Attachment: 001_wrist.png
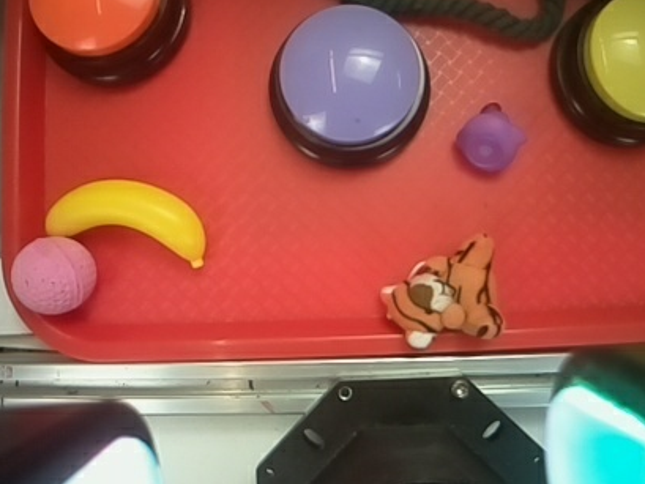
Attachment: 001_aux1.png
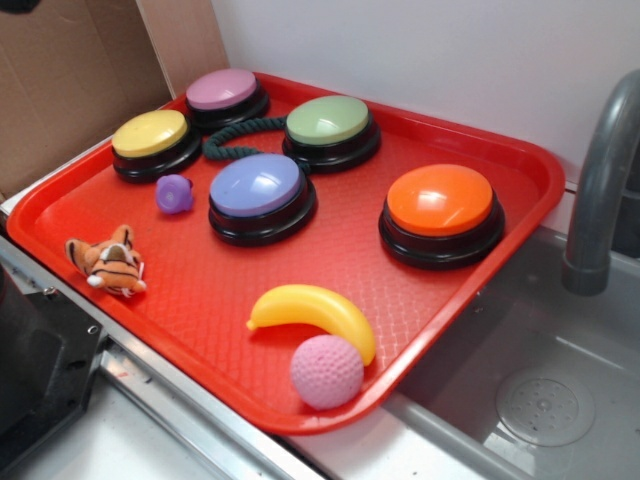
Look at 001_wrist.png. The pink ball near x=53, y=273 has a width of 1.6 in.
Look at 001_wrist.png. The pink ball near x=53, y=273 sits 9.8 in from the camera.
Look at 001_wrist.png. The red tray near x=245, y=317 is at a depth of 11.1 in.
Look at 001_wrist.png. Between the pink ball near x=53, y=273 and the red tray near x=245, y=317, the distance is 3.8 in.
